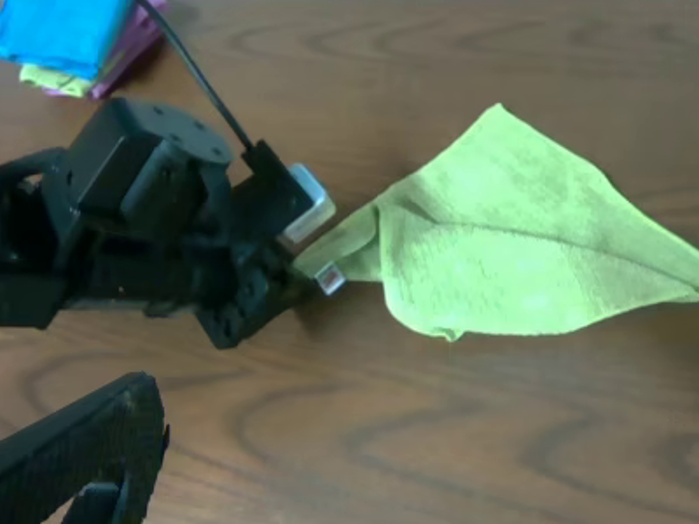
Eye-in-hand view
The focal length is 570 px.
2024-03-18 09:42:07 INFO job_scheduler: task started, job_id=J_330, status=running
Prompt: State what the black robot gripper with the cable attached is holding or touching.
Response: A corner of a green cloth

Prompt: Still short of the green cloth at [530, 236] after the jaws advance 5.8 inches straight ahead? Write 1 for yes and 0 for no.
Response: 1

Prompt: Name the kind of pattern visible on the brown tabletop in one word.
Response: Woodgrain

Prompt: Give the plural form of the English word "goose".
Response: The plural of "goose" is "geese".

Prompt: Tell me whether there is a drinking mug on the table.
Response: No, there is no drinking mug on the table.

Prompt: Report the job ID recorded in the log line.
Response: The job ID is J_330.

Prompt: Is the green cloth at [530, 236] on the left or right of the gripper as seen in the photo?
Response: Right

